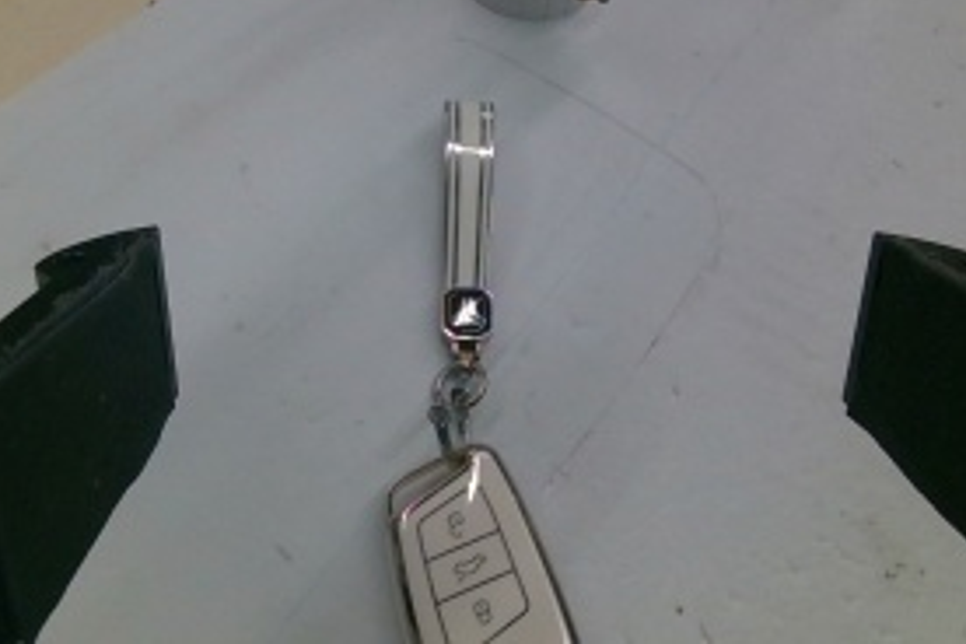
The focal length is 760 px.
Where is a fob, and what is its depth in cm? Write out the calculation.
Pixel: (477, 582)
Edges: (403, 592), (533, 540)
Size in the image = √((533 - 403)² + (592 - 540)²) = 140 px
Physical size ≈ 3.6 cm
Depth = focal length · physical size / size in the image = 760 · 3.6 / 140 = 19.5 cm
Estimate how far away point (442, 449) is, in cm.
22.5
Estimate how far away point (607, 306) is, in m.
0.254
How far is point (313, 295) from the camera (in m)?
0.251
